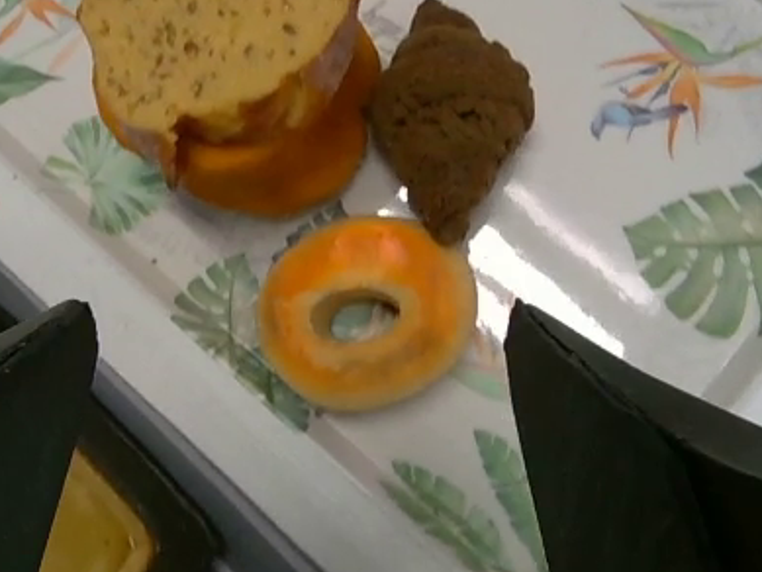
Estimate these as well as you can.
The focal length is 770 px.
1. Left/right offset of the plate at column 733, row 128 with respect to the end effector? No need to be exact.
Right 7 inches.
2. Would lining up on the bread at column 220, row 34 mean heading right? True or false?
False.
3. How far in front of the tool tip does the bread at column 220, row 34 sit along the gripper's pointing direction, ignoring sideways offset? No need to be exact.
6 inches.
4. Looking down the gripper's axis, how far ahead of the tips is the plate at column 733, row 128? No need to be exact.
7 inches.
